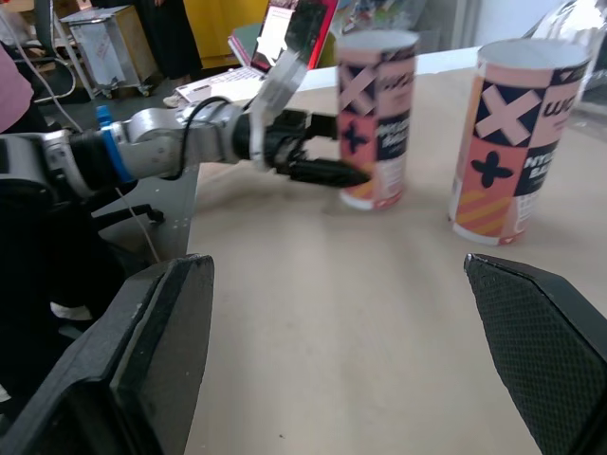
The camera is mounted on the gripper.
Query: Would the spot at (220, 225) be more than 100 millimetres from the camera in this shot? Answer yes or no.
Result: yes
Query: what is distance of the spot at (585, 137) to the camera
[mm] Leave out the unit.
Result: 425
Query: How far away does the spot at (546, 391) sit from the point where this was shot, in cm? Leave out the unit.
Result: 6.9
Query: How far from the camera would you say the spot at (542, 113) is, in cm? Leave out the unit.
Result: 23.3
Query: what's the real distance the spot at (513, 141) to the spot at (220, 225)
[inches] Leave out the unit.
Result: 10.2
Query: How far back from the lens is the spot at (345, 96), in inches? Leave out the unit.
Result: 12.0
